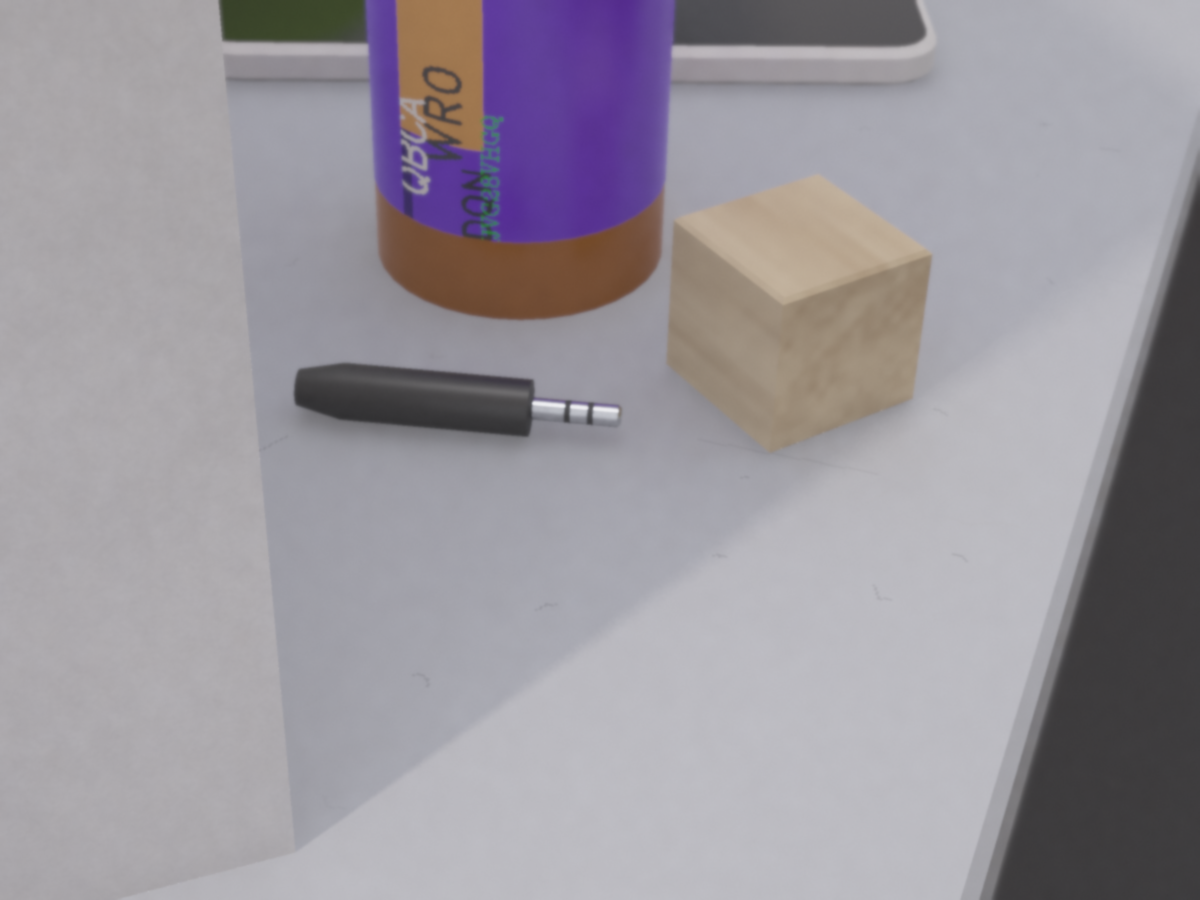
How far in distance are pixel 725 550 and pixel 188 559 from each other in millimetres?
100

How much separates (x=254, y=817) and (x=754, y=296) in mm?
110

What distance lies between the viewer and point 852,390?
0.321m

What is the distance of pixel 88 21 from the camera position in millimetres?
183

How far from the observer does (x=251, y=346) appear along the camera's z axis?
0.339 metres

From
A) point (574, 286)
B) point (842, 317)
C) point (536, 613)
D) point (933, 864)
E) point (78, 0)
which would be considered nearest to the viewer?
point (78, 0)

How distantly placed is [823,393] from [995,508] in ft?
0.102

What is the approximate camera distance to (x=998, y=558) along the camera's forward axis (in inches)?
11.82

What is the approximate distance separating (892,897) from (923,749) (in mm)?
26

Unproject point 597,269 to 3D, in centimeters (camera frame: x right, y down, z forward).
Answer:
(0.0, -3.0, 34.6)

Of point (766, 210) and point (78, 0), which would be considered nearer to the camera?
point (78, 0)

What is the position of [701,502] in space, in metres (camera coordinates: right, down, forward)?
(0.015, 0.008, 0.309)

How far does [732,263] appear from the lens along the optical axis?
1.020 feet

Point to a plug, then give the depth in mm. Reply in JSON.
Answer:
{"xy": [439, 399], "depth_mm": 316}

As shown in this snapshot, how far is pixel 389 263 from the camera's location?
356 mm

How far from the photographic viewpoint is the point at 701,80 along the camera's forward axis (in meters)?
0.416

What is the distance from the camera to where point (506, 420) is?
0.316 meters

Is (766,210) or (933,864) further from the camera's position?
(766,210)
